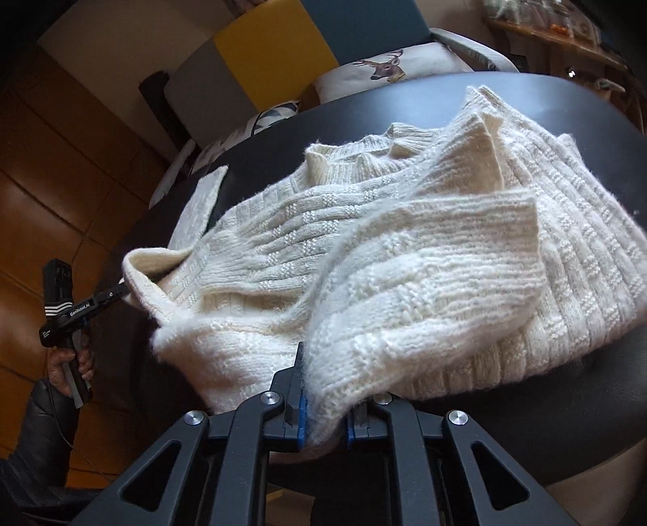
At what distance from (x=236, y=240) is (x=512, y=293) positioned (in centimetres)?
26.1

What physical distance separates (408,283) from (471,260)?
0.032m

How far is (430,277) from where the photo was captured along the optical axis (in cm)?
9.9

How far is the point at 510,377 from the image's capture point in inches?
3.82

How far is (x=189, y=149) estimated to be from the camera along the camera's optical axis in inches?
37.12

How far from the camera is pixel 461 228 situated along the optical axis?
0.339ft

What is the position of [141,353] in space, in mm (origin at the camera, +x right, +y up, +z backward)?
(-306, -118, -330)

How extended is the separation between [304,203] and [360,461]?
0.738ft

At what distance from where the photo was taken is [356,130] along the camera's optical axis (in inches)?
11.14

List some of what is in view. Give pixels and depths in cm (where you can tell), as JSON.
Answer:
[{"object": "deer cushion", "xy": [380, 68]}, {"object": "black table", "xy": [598, 404]}, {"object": "yellow-and-blue chair", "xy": [291, 48]}, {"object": "cream sweater", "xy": [404, 251], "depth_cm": 11.2}]

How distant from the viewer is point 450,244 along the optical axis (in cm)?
10.5

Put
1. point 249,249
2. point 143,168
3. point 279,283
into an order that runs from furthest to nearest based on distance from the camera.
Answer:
point 143,168 > point 249,249 > point 279,283

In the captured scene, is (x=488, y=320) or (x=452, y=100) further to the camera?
(x=452, y=100)

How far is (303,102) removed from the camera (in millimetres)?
778

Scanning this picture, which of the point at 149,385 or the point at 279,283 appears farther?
the point at 149,385

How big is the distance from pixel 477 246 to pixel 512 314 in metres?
0.035

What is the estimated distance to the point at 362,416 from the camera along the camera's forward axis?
0.077 meters

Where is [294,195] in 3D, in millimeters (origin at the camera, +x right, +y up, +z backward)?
(-27, 90, -242)
